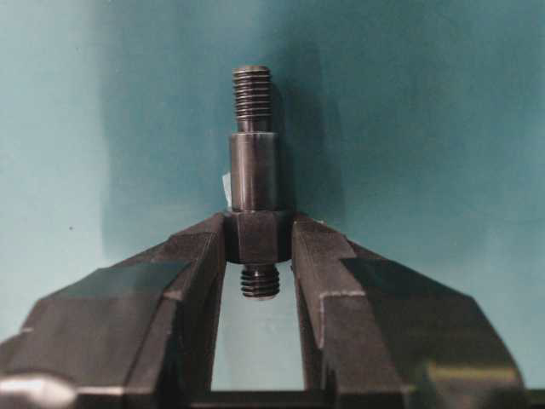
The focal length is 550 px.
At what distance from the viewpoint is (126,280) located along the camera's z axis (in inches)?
3.85

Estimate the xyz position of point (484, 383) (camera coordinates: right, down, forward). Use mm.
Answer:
(30, 24, 78)

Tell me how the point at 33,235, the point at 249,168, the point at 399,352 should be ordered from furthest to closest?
the point at 33,235 → the point at 249,168 → the point at 399,352

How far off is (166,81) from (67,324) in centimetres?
9.4

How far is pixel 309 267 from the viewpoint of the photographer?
11.5 cm

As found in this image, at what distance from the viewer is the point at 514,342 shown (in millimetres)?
178

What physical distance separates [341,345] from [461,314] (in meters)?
0.018

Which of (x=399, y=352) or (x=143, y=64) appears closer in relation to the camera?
(x=399, y=352)

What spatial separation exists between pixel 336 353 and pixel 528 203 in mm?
111

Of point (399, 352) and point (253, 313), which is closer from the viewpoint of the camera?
point (399, 352)

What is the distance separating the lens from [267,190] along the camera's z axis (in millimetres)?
150

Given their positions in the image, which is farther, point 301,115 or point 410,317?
point 301,115

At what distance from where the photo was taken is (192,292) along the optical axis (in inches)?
4.02

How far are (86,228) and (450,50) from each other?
0.119m

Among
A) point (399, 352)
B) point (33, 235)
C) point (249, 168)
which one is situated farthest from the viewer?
point (33, 235)

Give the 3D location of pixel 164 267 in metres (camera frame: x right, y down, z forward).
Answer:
(-0.020, 0.010, 0.106)

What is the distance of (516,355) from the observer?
0.179 meters

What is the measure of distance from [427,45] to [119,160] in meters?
0.094

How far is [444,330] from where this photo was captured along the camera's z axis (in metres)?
0.080

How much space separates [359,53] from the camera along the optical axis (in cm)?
15.6

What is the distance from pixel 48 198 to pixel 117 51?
0.160ft

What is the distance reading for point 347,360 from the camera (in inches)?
3.16

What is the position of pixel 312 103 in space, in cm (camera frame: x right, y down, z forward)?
(1.3, -3.1, 15.9)
